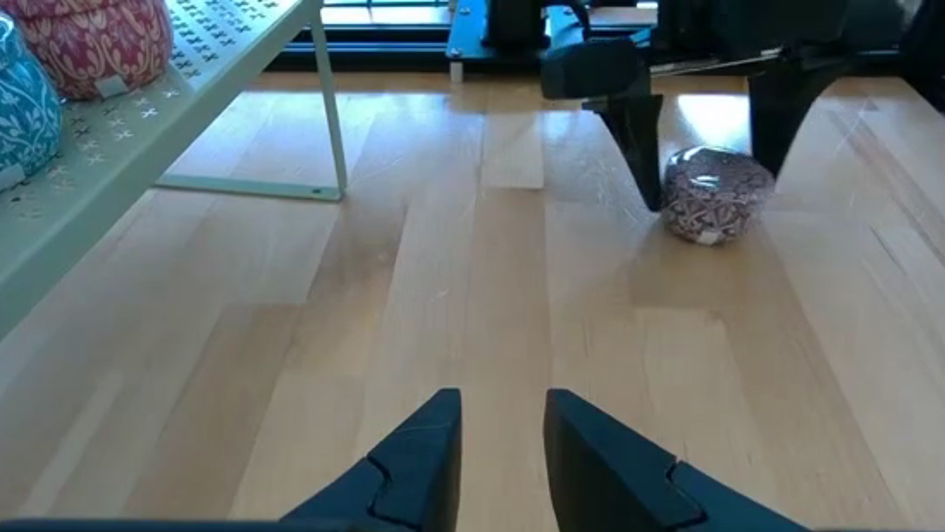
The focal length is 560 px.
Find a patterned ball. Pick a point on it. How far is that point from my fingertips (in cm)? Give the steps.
Where the fingertips would meet: pixel (501, 412), depth ≈ 11.0 cm
Patterned ball: pixel (716, 183), depth ≈ 32.4 cm
Forward = object depth - fingertip depth = 32.4 - 11.0 = 21.4 cm
Right of the fingertips ≈ 14.6 cm
Down from the fingertips ≈ -9.6 cm
Straight-line distance = sqrt(forward^2 + right^2 + down^2) = sqrt(21.4^2 + 14.6^2 + (-9.6)^2) = 27.6 cm
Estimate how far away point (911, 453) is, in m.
0.247
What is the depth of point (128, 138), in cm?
18.7
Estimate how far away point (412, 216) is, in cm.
37.6
